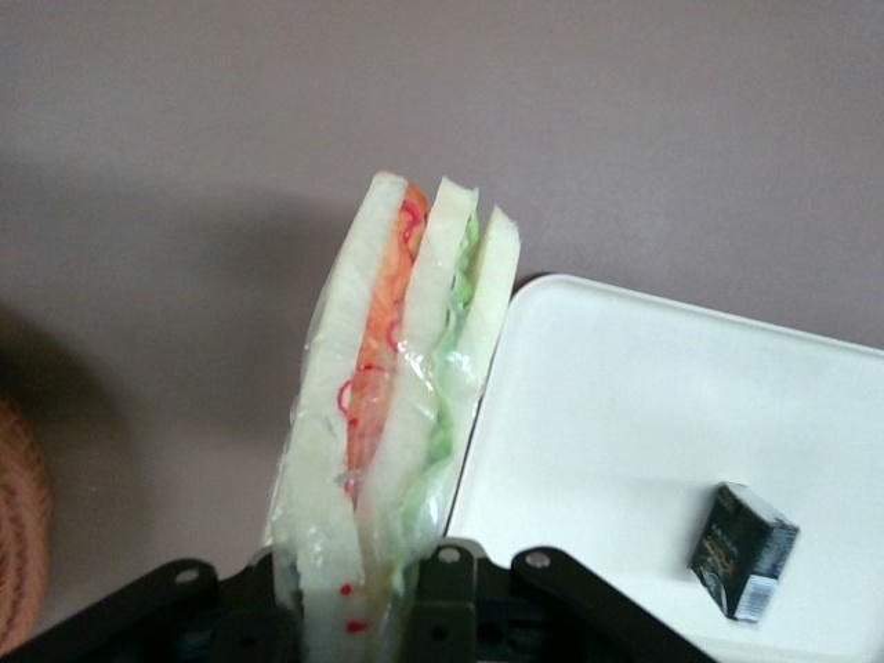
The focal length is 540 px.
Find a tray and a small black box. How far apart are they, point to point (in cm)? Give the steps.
Tray: at (622, 415), depth ≈ 36.8 cm
Small black box: at (742, 549), depth ≈ 35.2 cm
Gap in the image plane ≈ 11.4 cm
Depth gap = 36.8 - 35.2 = 1.6 cm
Total distance = sqrt(gap in the image plane^2 + depth gap^2) = sqrt(11.4^2 + 1.6^2) = 11.5 cm
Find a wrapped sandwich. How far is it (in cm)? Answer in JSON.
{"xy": [392, 415], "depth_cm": 11.4}
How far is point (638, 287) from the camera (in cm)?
35.1
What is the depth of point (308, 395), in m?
0.114
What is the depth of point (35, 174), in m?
0.306
